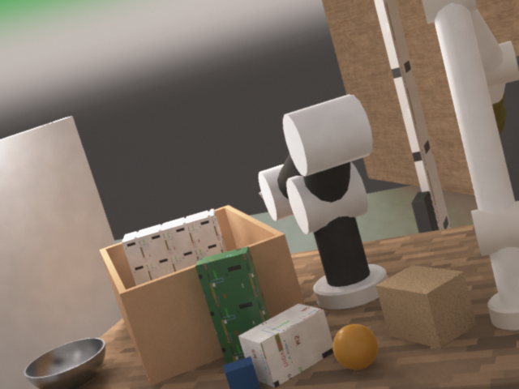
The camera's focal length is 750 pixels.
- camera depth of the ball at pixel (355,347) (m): 1.08
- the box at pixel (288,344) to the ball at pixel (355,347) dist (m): 0.11
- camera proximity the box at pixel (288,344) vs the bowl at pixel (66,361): box
